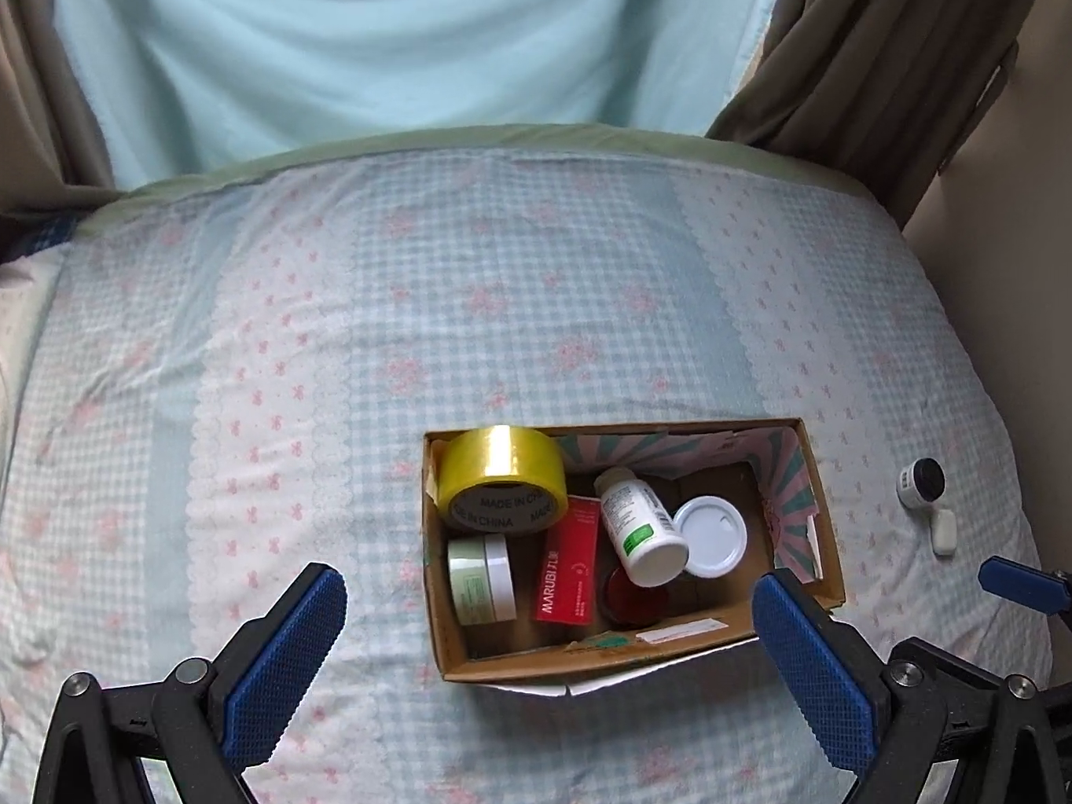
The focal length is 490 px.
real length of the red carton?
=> 10.3 cm.
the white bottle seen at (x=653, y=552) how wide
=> About 4.7 cm, judging by the image.
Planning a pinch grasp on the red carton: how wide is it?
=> 4.1 cm or so.
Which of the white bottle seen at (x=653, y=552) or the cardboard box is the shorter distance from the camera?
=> Looks like the white bottle.
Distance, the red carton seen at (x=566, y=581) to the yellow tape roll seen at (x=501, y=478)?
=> Around 10.7 cm, point to point.
